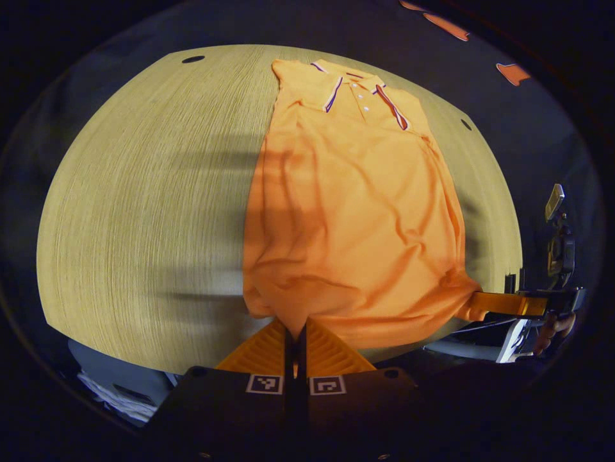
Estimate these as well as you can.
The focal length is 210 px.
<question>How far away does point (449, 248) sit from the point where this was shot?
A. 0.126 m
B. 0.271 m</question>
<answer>B</answer>
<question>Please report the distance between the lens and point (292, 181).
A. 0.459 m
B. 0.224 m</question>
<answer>B</answer>
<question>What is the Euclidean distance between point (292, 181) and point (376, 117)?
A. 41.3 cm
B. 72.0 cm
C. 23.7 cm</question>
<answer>C</answer>
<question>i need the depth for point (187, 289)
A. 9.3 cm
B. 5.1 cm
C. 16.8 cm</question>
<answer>C</answer>
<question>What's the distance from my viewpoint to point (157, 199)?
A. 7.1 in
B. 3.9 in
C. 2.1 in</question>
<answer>A</answer>
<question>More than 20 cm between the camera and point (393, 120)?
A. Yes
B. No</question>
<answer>A</answer>
